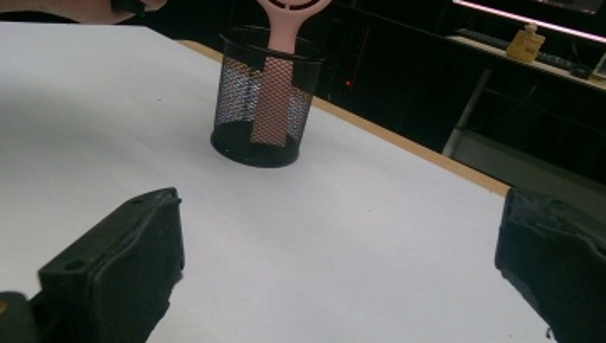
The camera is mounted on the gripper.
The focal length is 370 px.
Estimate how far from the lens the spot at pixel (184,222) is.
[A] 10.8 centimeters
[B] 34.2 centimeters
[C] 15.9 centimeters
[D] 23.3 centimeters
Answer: D
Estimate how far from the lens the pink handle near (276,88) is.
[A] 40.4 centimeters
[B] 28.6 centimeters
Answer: B
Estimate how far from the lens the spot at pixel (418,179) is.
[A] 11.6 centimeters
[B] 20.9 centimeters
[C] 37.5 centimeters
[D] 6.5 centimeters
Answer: C
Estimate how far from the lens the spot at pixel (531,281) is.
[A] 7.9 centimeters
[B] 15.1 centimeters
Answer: A
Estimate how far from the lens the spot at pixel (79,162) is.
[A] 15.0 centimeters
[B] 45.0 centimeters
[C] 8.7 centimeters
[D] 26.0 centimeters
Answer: D
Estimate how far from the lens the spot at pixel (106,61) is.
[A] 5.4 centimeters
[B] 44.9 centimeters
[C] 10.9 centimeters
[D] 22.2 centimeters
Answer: B
